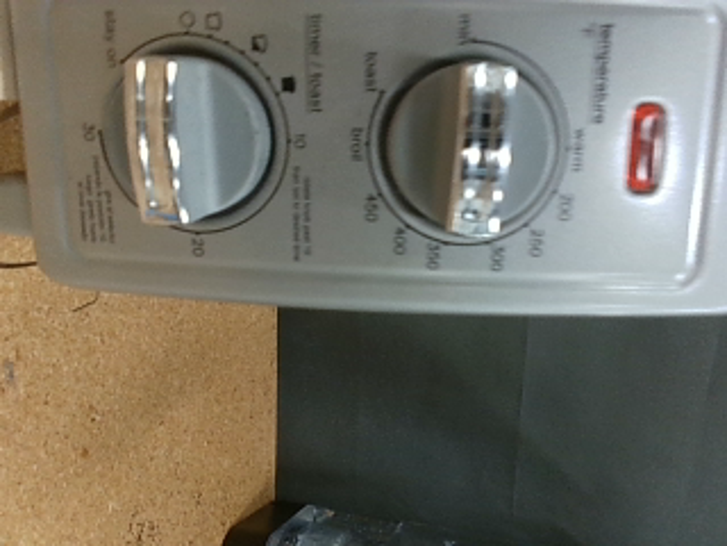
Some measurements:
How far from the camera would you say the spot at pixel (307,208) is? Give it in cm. 15.7 cm
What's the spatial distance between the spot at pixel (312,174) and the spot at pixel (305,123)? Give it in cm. 1.1 cm
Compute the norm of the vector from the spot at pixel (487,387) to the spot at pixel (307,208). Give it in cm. 39.7 cm
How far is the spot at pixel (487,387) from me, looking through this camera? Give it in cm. 52.7 cm
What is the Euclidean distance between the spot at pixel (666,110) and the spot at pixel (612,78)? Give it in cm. 1.4 cm
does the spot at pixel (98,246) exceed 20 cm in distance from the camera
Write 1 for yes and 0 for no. 0
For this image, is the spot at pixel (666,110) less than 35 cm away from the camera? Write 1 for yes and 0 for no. 1
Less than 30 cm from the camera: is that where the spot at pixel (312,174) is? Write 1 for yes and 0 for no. 1
